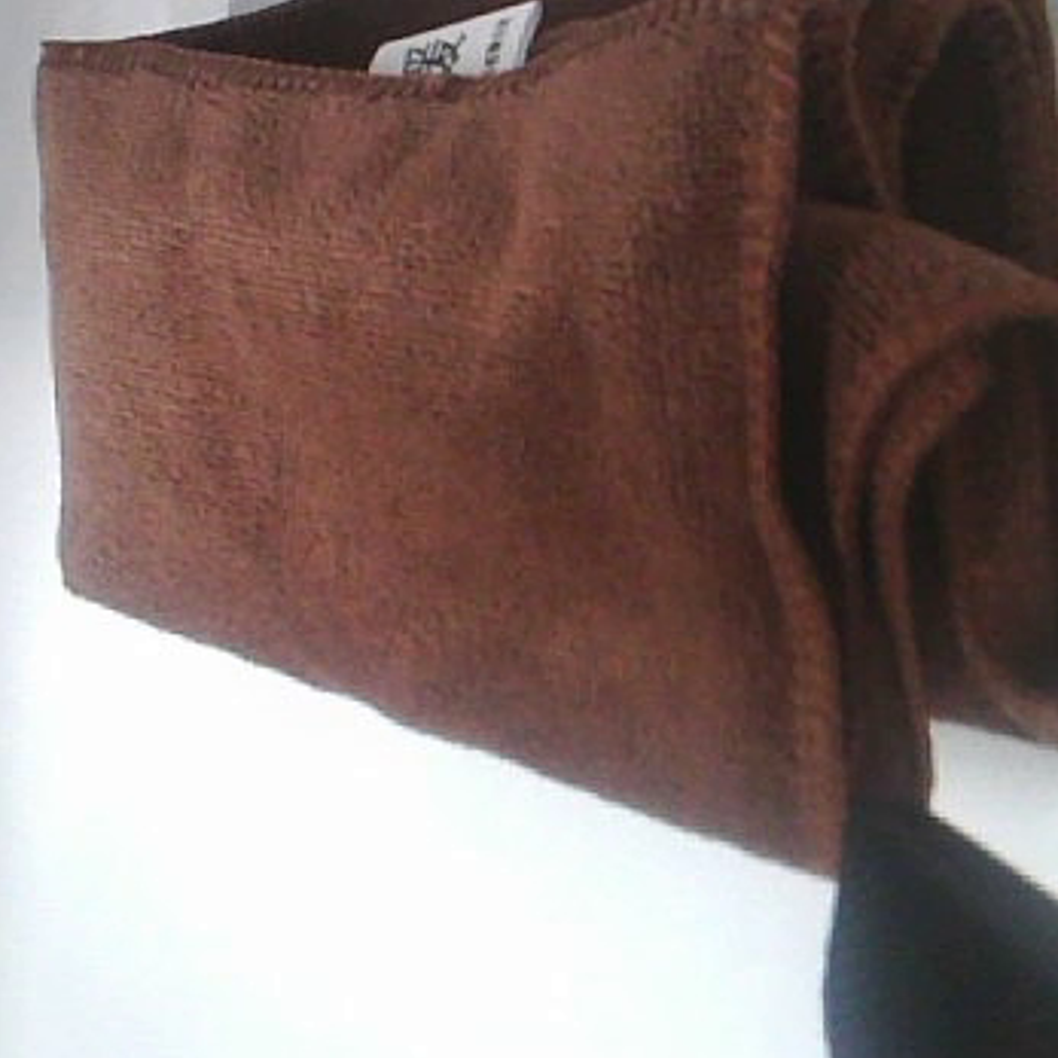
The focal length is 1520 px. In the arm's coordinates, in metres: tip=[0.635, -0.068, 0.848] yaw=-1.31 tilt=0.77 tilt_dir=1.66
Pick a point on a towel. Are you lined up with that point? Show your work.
Towel: pixel (562, 373)
Going straight down, the gripper lands at: (954, 622)
Gap right in the image ≈ -0.027 m
Gap up in the image ≈ 0.035 m
Image right, in the arm's axes = (cos(yaw), sin(yaw)) = (cos(-1.31), sin(-1.31)) = (0.258, -0.966)
Image up, in the arm's axes = (-sin(yaw), cos(yaw)) = (0.966, 0.258)
Move = gap right · image right + gap up · image up = -0.027 · (0.258, -0.966) + 0.035 · (0.966, 0.258) = (0.027, 0.035) m
New position = tip + move = (0.635, -0.068) + (0.027, 0.035) = (0.662, -0.033) m
Distance to move = √(0.027² + 0.035²) = 0.044 m
Lined up (within 0.02 m)? 0.044 ≥ 0.02, so no
